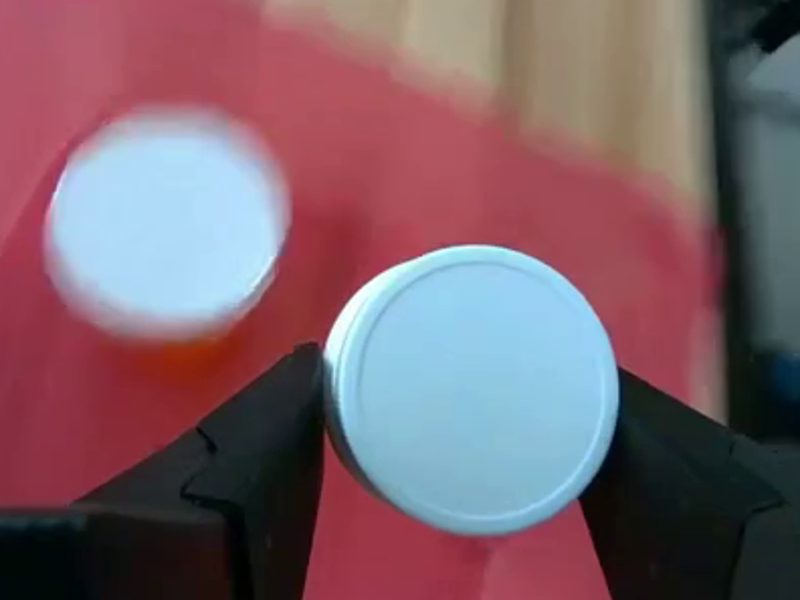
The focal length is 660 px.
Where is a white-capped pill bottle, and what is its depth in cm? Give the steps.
Position in the image: (473, 386)
Edges: (466, 245), (478, 536)
Span in the image = sqrt((478 - 466)**2 + (536 - 245)**2) = 291 px
Real span ~ 3.5 cm
Distance = focal length * real span / span in the image = 660 * 3.5 / 291 = 7.9 cm
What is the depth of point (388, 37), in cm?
24.5
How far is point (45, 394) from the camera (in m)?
0.177
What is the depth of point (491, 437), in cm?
7.7
